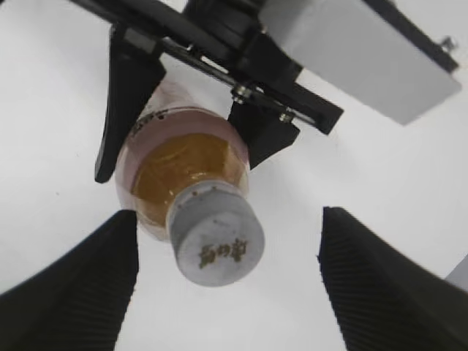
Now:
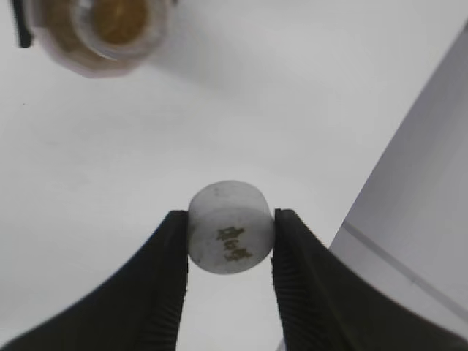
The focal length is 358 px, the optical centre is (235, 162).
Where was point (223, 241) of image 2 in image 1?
moved
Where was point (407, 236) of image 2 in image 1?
out of view
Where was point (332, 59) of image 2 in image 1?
[355, 198]
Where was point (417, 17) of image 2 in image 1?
[443, 173]
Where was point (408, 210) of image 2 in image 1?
out of view
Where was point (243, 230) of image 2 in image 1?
moved
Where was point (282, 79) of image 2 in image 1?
[303, 209]
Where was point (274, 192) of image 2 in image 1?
[276, 325]
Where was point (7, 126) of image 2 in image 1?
[21, 213]
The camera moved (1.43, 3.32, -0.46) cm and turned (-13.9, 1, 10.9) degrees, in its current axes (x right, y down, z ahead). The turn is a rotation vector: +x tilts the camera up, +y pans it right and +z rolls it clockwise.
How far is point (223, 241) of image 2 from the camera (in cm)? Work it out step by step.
In image 1: it moved, so can't triangulate
Depth by eye ~ 12.3 cm
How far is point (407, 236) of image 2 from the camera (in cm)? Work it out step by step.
In image 1: out of view, so can't triangulate
Depth by eye ~ 63.6 cm
